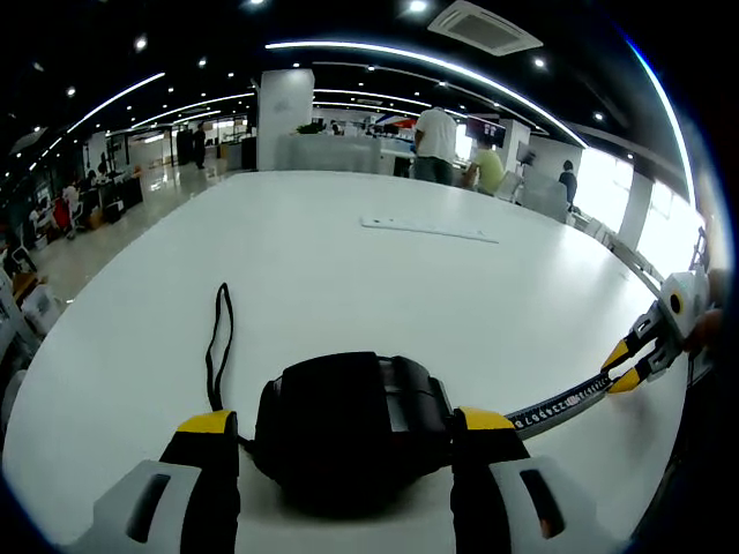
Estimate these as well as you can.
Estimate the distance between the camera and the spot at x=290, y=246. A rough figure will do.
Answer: Roughly 33cm
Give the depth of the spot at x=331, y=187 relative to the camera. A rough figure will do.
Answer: Roughly 64cm
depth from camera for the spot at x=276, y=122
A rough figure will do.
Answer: Roughly 386cm
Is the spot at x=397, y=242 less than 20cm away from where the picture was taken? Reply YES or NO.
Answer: NO
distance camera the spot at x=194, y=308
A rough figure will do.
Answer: Roughly 21cm
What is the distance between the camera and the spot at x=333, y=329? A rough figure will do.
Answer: Roughly 21cm
